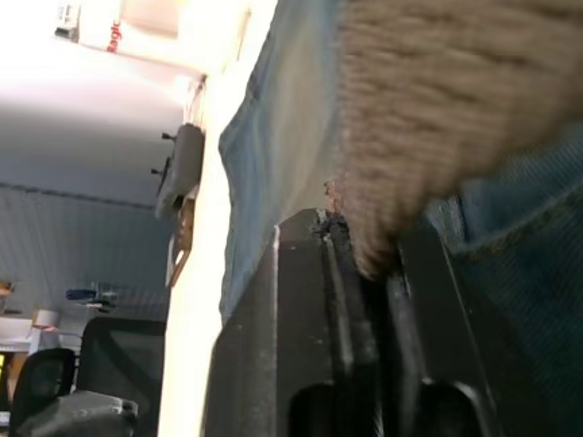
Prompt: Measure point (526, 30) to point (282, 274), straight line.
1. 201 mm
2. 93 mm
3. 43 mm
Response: 3

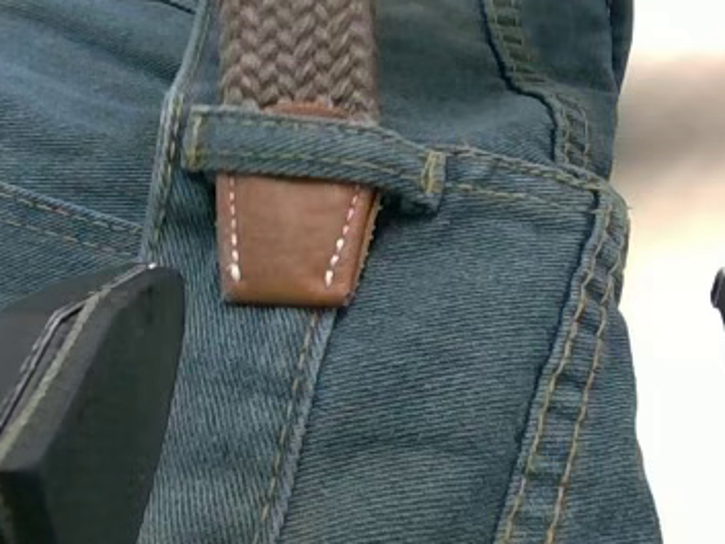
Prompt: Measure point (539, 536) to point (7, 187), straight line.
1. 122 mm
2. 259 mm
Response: 1

